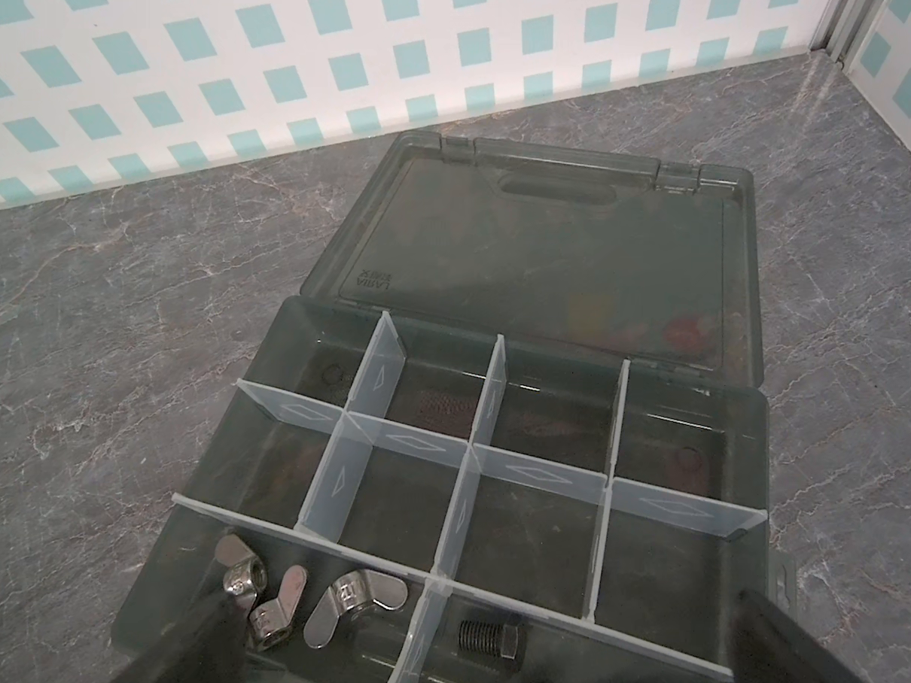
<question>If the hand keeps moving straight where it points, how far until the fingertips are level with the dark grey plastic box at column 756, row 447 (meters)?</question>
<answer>0.158 meters</answer>
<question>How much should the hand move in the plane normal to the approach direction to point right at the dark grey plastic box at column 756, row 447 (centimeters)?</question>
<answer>right 14.3 centimeters, then down 7.9 centimeters</answer>
